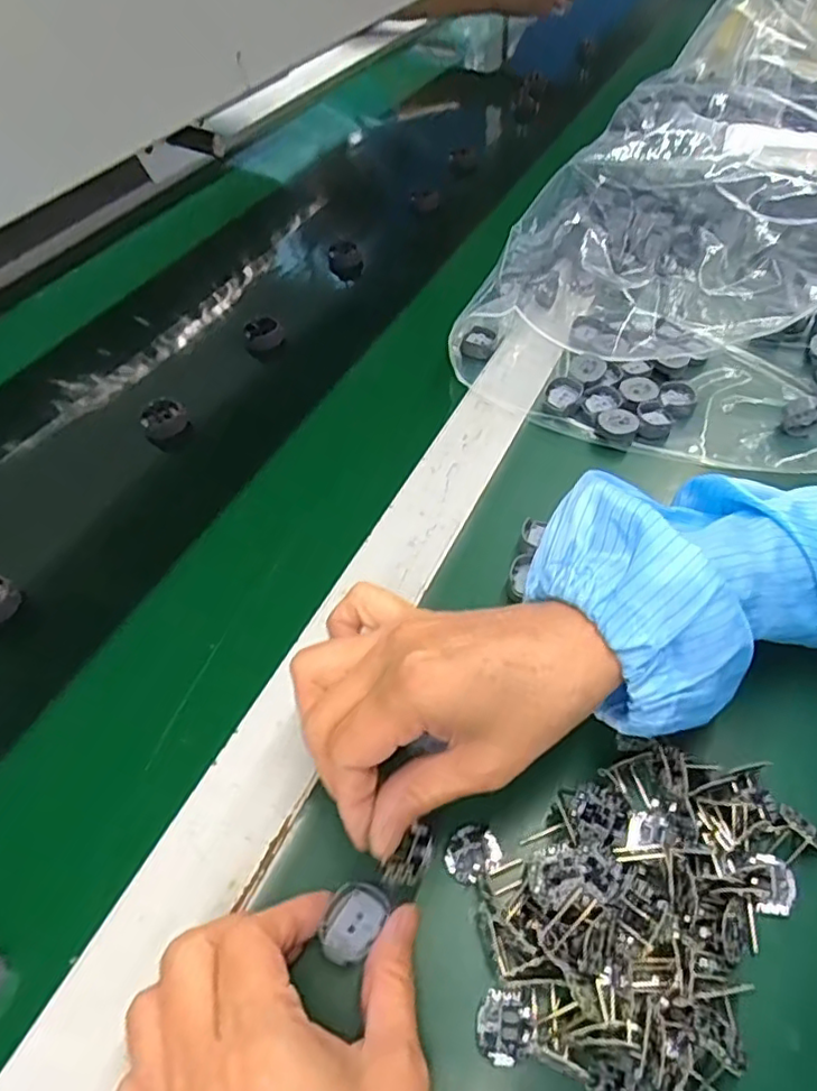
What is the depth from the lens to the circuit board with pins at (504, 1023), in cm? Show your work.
Edges: (506, 988), (506, 1068)
Physical size across the view ≈ 3.1 cm
Size in pixels = 1068 − 988 = 80 px
Focal length ≈ 690 px
Depth = focal length × physical size / size in pixels = 690 × 3.1 / 80 = 26.7 cm
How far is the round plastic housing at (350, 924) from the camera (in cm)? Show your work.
Edges: (375, 885), (331, 963)
Physical size across the view ≈ 3.6 cm
Size in pixels = √((375 − 331)² + (963 − 885)²) = 90 px
Depth = focal length × physical size / size in pixels = 690 × 3.6 / 90 = 27.6 cm
